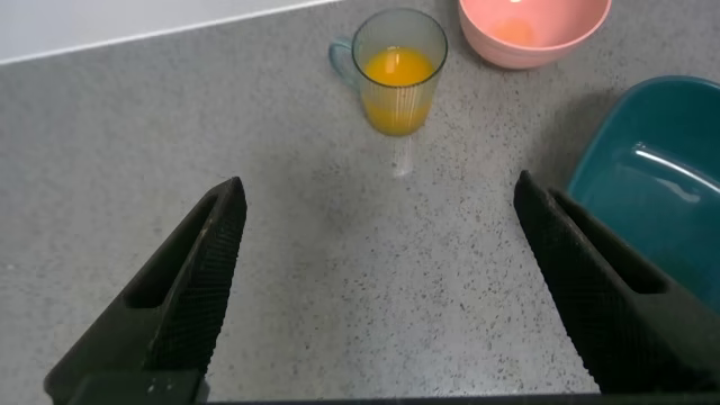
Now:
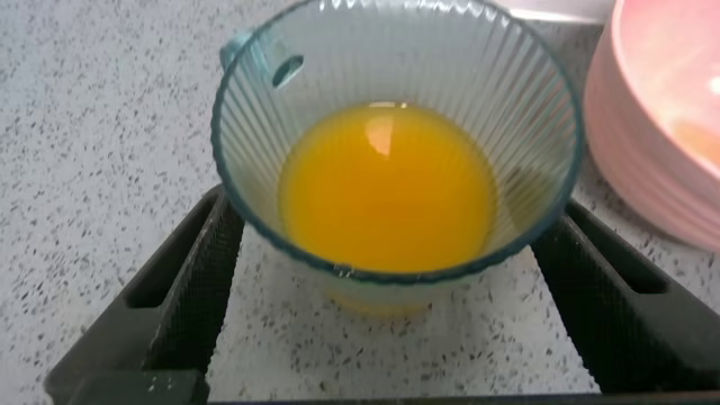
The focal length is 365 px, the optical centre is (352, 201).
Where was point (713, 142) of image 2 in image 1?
[524, 26]
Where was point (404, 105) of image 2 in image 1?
[396, 48]
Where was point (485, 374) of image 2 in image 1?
[451, 142]
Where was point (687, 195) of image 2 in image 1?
[497, 51]
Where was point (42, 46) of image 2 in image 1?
[187, 71]
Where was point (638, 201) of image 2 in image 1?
[490, 60]
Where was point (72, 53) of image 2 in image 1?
[206, 70]
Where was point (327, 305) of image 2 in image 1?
[384, 139]
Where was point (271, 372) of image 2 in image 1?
[372, 168]
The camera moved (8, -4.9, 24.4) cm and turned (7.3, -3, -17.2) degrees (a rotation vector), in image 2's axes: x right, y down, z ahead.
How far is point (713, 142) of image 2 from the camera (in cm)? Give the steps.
In image 1: (524, 26)
Lens distortion: small
Without the rotation = (524, 26) rotated by (-7.3, 3, 17.2) degrees = (577, 135)
Parallax in x = 577 - 713 = -136 px
Pixels from centre = 577 - 352 = 225 px
Depth = (focal length * move right - pixels from centre * move ahead) / parallax = (365 * 8 - 225 * 24.4) / (-136) = (2920 - 5490) / (-136) = -2570 / (-136) = 18.9 cm
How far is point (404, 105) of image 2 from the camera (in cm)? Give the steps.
In image 1: (396, 48)
Lens distortion: small
Without the rotation = (396, 48) rotated by (-7.3, 3, 17.2) degrees = (448, 120)
Parallax in x = 448 - 404 = 44 px
Pixels from centre = 448 - 352 = 96 px
Depth = (focal length * move right - pixels from centre * move ahead) / parallax = (365 * 8 - 96 * 24.4) / 44 = (2920 - 2342.4) / 44 = 577.6 / 44 = 13.1 cm
